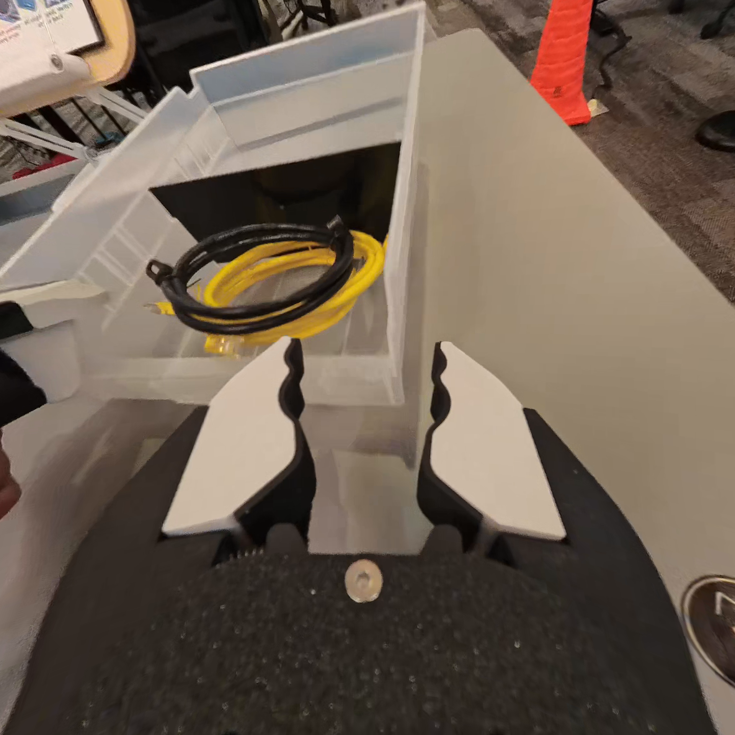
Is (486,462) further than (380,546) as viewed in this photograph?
No

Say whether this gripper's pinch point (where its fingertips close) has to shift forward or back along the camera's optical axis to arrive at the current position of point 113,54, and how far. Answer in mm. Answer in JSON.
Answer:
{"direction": "forward", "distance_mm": 165}

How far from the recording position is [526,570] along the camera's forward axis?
54 mm

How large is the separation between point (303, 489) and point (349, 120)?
1.243 ft

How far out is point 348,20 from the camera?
3016 millimetres

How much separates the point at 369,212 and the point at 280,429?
0.659ft

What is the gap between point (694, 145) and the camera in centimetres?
117.3

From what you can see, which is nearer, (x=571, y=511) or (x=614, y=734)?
(x=614, y=734)

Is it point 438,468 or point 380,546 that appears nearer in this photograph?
point 438,468

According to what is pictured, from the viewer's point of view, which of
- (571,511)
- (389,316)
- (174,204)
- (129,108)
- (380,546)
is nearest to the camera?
(571,511)

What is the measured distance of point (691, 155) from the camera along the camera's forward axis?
115.2cm

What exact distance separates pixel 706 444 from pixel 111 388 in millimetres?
315

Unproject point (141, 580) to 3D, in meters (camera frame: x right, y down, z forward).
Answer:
(-0.038, 0.036, 0.052)

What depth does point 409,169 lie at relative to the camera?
0.15 meters

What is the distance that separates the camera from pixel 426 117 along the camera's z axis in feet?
1.16

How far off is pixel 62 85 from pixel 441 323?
46.5 cm

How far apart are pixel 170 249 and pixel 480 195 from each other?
26.1cm

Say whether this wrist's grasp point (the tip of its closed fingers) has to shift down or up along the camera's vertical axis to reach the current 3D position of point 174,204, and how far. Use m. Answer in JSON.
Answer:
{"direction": "up", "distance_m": 0.117}

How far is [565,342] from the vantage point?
0.18 m

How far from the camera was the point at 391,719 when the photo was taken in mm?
37

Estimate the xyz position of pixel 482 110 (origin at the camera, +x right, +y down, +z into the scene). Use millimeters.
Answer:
(124, -277, 333)

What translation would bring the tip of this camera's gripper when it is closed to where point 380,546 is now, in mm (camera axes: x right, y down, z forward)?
(7, 97, 7)

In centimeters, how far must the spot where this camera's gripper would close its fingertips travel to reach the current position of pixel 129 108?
52.6

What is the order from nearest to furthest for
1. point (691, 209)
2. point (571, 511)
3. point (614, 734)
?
point (614, 734), point (571, 511), point (691, 209)

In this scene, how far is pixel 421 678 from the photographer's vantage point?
0.131 feet

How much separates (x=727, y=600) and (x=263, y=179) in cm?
31.8

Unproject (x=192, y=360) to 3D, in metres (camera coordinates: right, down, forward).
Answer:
(-0.097, -0.004, 0.170)
